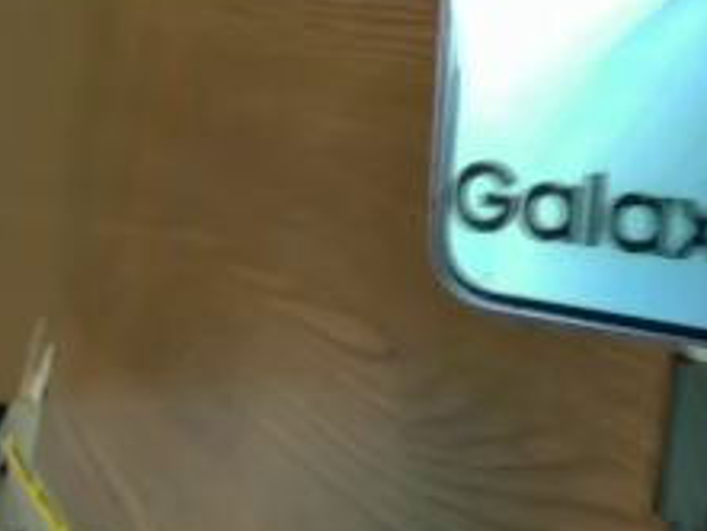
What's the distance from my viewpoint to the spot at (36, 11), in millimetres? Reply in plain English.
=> I'd estimate 832 millimetres.
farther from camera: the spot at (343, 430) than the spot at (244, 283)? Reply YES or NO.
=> NO
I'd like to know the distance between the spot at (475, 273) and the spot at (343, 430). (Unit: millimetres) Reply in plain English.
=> My estimate is 405 millimetres.
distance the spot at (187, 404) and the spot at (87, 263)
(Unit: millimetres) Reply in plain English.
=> My estimate is 229 millimetres.
